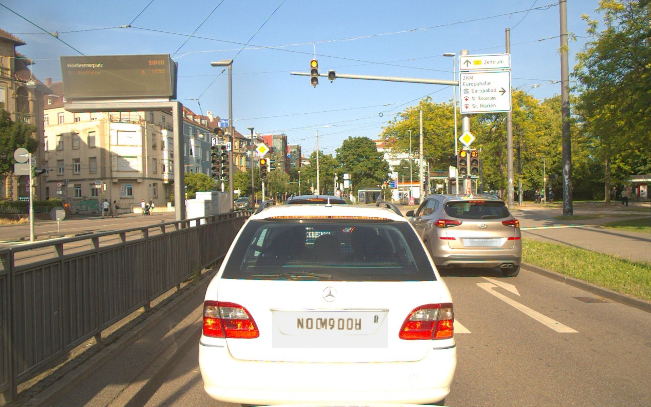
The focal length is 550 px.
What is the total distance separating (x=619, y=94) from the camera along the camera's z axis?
22.4 meters

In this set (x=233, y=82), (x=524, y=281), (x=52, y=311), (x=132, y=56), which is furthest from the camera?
(x=233, y=82)

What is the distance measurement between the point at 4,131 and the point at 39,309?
43.6 m

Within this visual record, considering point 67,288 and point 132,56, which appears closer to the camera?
point 67,288

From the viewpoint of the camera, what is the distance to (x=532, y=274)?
37.6 ft

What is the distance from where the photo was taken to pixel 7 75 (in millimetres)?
49998

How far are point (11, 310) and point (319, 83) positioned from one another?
1620 centimetres

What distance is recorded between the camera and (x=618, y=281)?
938 centimetres

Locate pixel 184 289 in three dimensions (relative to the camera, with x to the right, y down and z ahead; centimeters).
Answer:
(-209, 122, 785)

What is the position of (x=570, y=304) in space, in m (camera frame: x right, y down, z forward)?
(3.58, 1.48, 8.17)

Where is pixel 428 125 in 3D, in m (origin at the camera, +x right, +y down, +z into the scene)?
(12.07, -8.80, 67.93)

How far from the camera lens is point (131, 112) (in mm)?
8604

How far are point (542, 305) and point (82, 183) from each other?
76641 millimetres

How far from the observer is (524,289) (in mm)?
9654

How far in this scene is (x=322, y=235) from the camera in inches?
137

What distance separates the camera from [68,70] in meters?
8.36

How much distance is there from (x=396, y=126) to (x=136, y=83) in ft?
204

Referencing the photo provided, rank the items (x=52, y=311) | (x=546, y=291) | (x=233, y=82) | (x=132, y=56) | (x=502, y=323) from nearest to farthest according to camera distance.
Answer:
(x=52, y=311) → (x=502, y=323) → (x=132, y=56) → (x=546, y=291) → (x=233, y=82)

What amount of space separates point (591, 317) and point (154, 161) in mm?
77286

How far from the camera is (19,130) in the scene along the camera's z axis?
4102 centimetres

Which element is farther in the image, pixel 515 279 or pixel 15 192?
pixel 15 192

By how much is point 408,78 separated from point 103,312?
1576 cm
